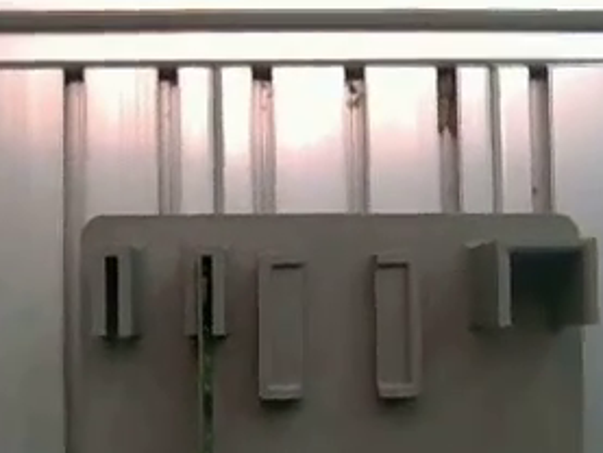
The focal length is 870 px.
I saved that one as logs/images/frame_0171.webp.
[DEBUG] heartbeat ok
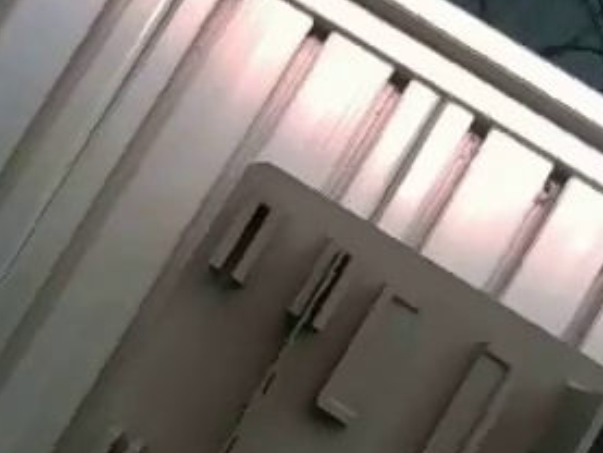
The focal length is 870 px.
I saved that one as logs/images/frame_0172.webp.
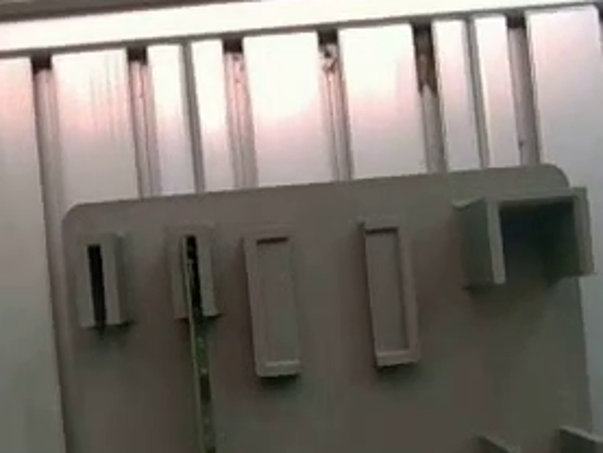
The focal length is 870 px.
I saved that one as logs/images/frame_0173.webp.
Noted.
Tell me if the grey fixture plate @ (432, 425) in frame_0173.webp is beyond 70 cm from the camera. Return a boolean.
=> false
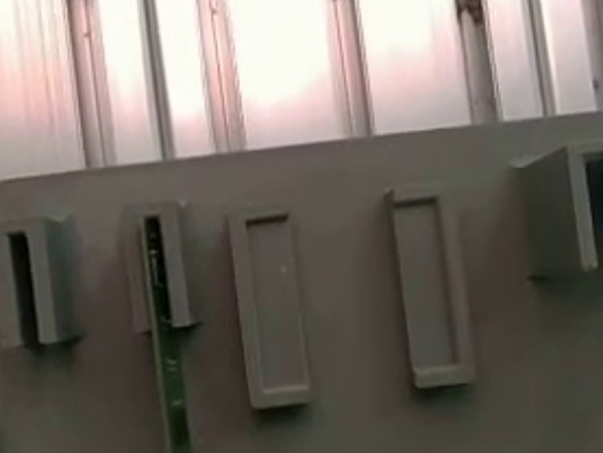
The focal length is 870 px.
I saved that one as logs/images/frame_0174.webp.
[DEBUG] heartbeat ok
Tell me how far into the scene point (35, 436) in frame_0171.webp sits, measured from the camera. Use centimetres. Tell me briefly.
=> Close to 34.8 cm.
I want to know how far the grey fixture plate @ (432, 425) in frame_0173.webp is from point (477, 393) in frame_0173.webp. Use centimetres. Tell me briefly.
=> Estimated: 2.3 cm.
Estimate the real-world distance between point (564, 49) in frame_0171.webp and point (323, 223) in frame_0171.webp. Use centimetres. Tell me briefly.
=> 13.1 cm
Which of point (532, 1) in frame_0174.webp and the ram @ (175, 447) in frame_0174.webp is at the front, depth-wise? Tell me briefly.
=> The ram @ (175, 447) in frame_0174.webp, I think.
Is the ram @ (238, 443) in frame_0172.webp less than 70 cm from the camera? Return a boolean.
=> true
